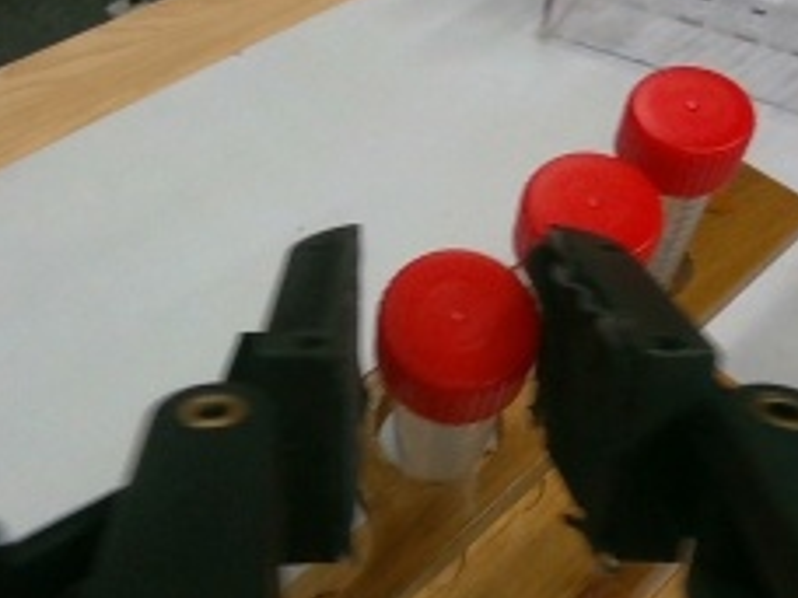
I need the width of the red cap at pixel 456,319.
1.7 cm
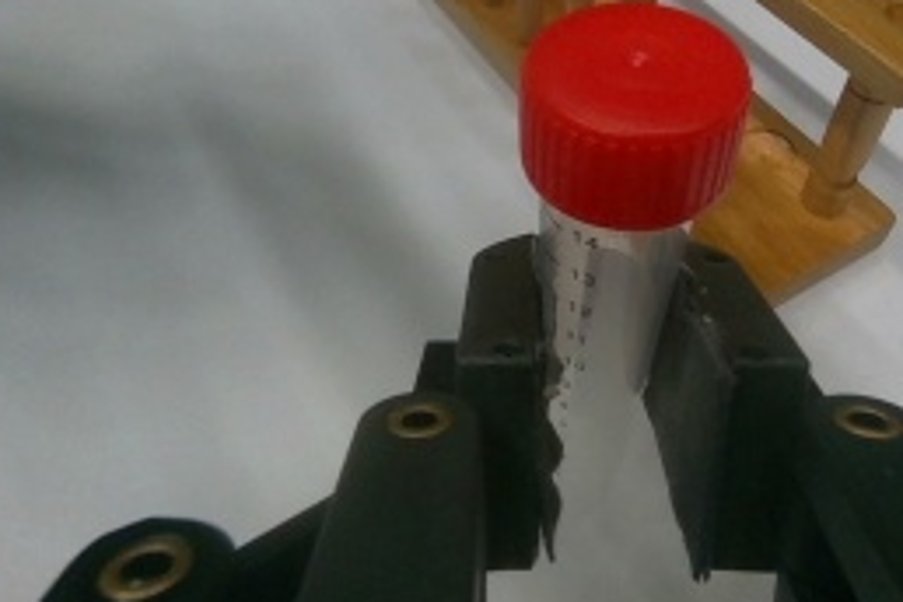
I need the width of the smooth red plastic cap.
1.6 cm
